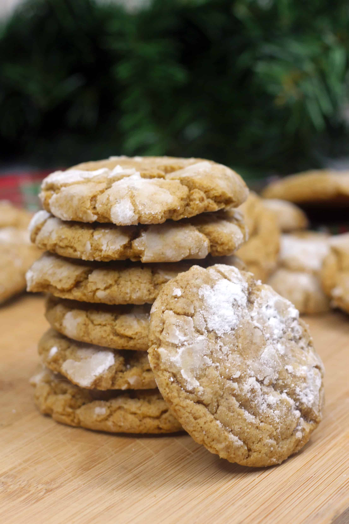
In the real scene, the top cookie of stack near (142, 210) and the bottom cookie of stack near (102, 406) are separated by 2.8 inches, point to point.
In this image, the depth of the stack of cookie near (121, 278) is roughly 10.4 inches.
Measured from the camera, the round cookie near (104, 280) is 10.4 inches away.
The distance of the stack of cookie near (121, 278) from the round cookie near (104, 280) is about 0.2 inches.
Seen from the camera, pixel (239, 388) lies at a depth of 9.6 inches.
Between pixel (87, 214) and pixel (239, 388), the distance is 3.0 inches.
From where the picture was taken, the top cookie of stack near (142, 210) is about 9.9 inches away.
